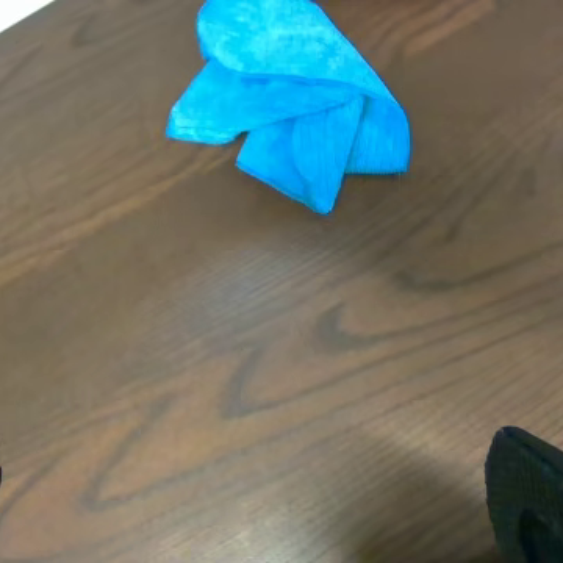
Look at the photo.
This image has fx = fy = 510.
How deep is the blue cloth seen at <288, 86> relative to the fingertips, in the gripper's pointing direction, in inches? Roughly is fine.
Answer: That'd be 17 in.
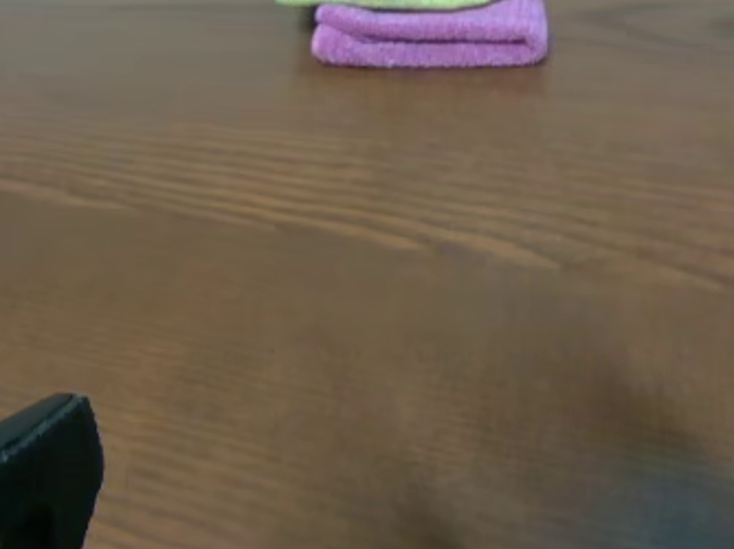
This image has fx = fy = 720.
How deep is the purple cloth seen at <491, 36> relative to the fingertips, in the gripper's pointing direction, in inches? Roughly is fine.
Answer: That'd be 14 in.
